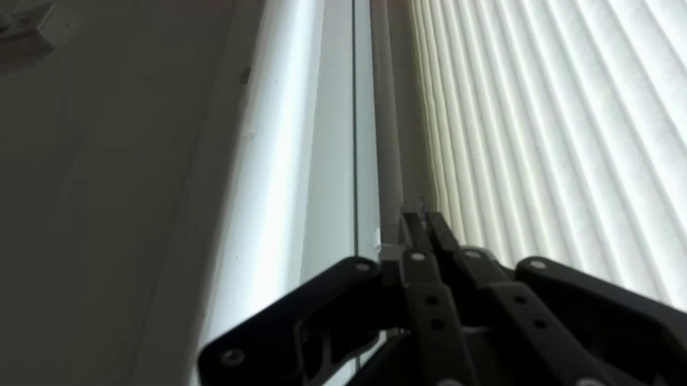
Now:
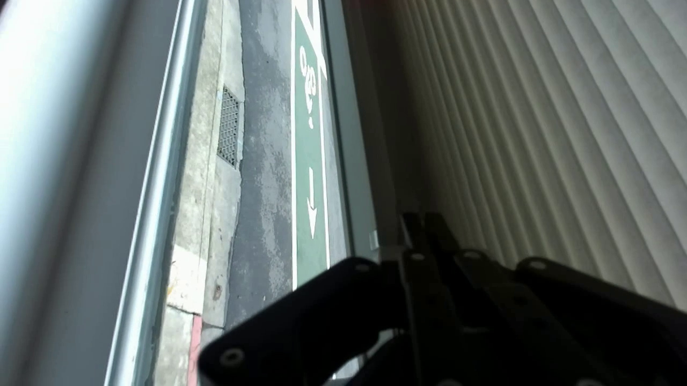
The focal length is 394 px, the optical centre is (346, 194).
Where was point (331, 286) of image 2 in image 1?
on the gripper
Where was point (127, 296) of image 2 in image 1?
hidden
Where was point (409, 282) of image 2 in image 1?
on the gripper
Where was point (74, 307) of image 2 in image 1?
hidden
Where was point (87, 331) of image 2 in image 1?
hidden
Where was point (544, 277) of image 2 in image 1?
on the gripper
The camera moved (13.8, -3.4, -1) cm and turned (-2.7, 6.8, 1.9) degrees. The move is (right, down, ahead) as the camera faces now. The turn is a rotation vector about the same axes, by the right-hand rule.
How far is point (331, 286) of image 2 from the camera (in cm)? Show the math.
Match in image 1: it moves with the camera, so can't triangulate
Depth ≈ 11.0 cm
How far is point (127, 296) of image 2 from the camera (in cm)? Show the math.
Match in image 1: hidden, so can't triangulate
Depth ≈ 25.2 cm
